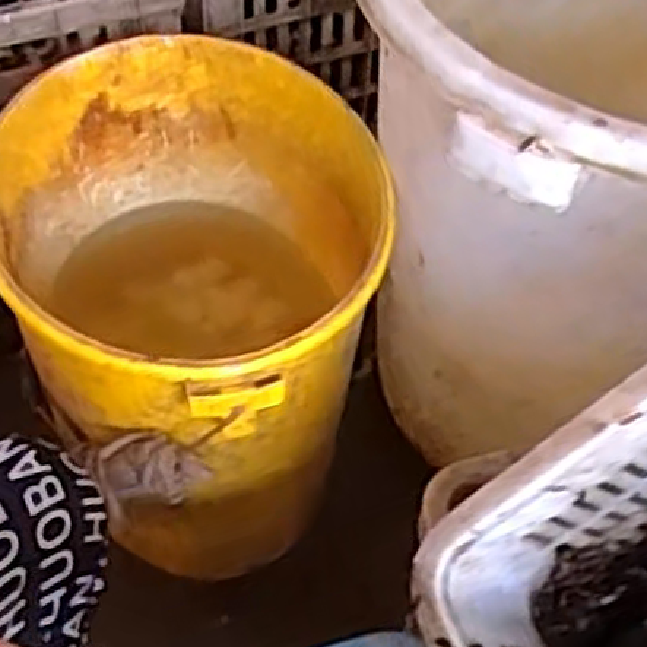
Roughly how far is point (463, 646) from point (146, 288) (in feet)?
1.795

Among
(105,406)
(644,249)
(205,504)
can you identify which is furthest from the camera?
(205,504)

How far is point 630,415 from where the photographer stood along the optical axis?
505 millimetres

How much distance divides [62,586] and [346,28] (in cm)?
78.0

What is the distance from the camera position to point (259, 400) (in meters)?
0.674

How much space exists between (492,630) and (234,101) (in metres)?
0.532

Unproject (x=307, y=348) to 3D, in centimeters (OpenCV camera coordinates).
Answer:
(-1.0, 1.6, 67.3)

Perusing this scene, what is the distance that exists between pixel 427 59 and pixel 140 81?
35.3 centimetres

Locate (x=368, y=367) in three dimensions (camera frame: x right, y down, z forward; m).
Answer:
(0.046, 0.045, 1.066)

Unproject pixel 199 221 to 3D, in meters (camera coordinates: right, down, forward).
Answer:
(-0.118, -0.097, 0.992)

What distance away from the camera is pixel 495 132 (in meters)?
0.596

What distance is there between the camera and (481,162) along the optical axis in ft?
1.961

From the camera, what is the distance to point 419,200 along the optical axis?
2.509 ft

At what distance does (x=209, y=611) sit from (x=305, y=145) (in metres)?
0.407

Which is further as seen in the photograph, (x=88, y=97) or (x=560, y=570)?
(x=88, y=97)

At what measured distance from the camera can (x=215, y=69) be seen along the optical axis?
896 mm

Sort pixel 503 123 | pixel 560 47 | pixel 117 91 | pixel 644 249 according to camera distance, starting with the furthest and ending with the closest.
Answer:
pixel 560 47, pixel 117 91, pixel 644 249, pixel 503 123

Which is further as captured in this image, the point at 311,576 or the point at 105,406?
the point at 311,576

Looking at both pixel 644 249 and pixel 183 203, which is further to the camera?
pixel 183 203

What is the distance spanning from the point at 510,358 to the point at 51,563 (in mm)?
407

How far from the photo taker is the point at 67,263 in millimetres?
967

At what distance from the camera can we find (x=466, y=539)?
545 mm

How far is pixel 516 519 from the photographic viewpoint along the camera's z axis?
1.786 ft
